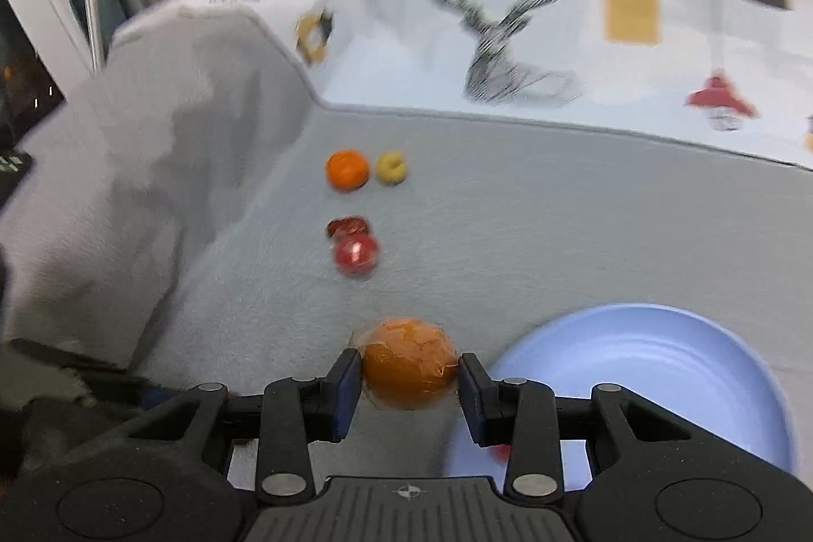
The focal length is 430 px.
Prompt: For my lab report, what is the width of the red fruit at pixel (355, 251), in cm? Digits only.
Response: 3.2

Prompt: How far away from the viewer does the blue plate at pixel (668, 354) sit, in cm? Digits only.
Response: 21.6

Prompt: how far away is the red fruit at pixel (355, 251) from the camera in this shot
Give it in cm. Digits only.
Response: 29.9

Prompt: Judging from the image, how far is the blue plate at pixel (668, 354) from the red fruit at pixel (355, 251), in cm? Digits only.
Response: 21.9

